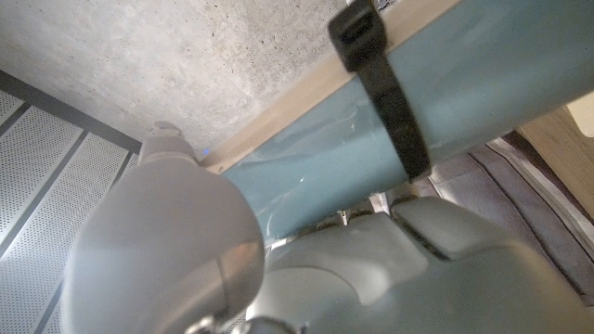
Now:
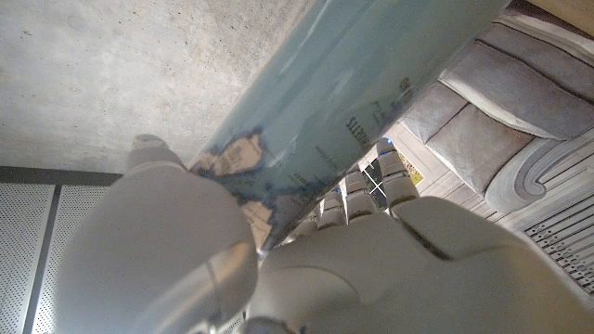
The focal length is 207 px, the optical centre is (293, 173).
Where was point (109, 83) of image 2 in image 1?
[123, 35]
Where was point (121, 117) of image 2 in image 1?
[122, 70]
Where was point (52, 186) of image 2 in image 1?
[20, 102]
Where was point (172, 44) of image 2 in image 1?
[198, 29]
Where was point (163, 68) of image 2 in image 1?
[182, 46]
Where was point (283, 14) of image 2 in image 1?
[314, 53]
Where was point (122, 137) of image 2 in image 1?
[116, 89]
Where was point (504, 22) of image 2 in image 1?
[510, 160]
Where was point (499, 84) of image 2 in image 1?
[488, 218]
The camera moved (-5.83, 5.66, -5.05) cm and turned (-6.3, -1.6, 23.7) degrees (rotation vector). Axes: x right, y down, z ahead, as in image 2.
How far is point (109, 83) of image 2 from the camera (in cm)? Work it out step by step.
In image 1: (123, 35)
Lens distortion: small, but non-square pixels can throw off triangulation
Depth by eye ~ 81.3 cm
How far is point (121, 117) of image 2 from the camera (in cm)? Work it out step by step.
In image 1: (122, 70)
Lens distortion: small, but non-square pixels can throw off triangulation
Depth by eye ~ 93.5 cm
